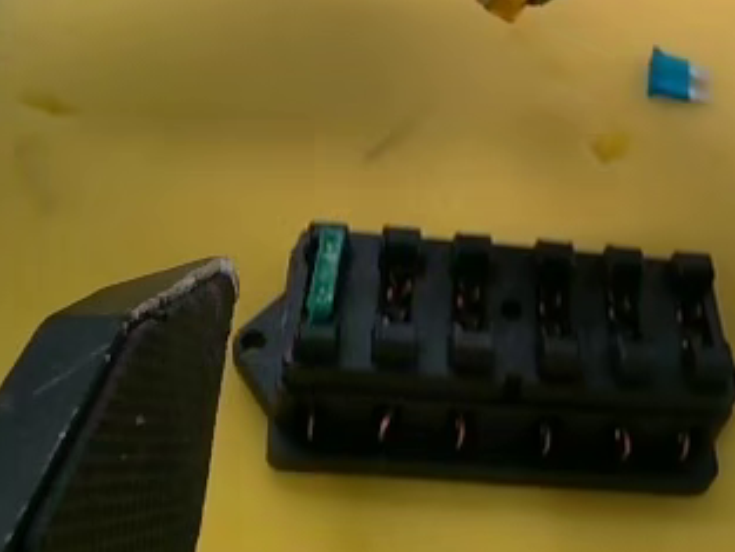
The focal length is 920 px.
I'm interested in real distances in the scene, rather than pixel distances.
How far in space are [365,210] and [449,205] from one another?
2.2 centimetres

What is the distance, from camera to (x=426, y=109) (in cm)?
26.3

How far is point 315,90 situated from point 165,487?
0.20 m

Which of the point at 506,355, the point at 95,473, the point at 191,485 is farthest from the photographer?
the point at 506,355

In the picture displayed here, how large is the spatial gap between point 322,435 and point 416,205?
7.5cm

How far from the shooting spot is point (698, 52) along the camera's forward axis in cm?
28.3

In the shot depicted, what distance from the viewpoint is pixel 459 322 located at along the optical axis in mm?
184

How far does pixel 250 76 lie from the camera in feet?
0.88

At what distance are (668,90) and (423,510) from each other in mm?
151

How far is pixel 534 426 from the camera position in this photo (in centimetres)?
18.5

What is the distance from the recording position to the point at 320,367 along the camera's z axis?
0.587 feet

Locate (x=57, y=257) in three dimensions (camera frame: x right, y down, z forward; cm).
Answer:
(-7.4, -0.5, 22.9)

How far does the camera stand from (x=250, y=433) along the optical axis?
202 mm

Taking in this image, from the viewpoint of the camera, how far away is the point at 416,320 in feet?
0.61

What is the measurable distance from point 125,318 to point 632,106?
0.719ft

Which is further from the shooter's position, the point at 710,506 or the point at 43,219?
the point at 43,219

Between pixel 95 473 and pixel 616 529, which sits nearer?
pixel 95 473

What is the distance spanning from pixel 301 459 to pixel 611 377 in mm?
64

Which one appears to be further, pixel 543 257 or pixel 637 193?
pixel 637 193

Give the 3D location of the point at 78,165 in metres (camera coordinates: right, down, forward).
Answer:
(-0.075, -0.029, 0.247)

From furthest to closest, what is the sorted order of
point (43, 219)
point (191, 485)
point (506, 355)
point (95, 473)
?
point (43, 219)
point (506, 355)
point (191, 485)
point (95, 473)

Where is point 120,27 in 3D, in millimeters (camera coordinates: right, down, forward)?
(-74, -75, 281)

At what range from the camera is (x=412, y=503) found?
0.19m
